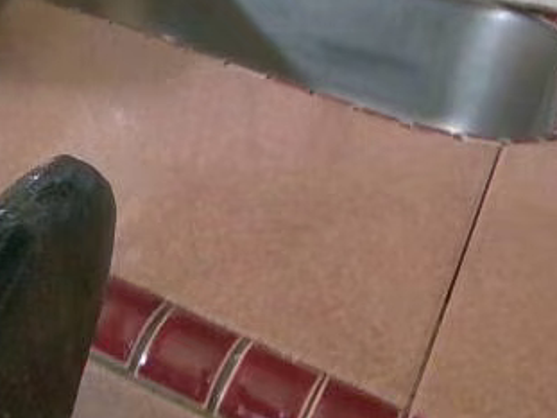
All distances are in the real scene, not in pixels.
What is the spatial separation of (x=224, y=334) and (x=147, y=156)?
78 mm

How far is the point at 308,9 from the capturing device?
608mm

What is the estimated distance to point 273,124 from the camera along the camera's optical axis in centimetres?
25.8

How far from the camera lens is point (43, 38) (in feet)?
0.936

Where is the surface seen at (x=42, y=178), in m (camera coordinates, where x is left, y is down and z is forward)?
(0.029, -0.004, 0.090)

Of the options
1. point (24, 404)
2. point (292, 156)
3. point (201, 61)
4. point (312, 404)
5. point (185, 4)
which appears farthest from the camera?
point (185, 4)

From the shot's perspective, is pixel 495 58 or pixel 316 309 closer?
pixel 316 309

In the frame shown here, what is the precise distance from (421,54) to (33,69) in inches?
15.40

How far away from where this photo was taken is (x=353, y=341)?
169 millimetres

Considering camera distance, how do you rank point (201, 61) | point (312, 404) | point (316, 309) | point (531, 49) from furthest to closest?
1. point (531, 49)
2. point (201, 61)
3. point (316, 309)
4. point (312, 404)

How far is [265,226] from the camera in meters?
0.203

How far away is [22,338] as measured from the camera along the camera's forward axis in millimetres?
70

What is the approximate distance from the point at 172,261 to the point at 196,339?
0.088 feet

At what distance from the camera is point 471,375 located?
168 millimetres

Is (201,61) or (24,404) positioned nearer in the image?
(24,404)

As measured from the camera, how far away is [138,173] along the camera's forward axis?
0.702 feet

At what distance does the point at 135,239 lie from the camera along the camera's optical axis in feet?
0.611

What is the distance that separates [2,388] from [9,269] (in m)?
0.011

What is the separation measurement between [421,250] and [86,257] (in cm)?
13.3

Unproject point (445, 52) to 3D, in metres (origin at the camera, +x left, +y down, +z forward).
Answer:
(-0.134, -0.126, 0.574)

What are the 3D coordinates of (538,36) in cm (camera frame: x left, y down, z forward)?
(-18.9, -12.5, 51.8)

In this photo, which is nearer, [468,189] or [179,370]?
[179,370]

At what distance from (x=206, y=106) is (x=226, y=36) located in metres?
0.403
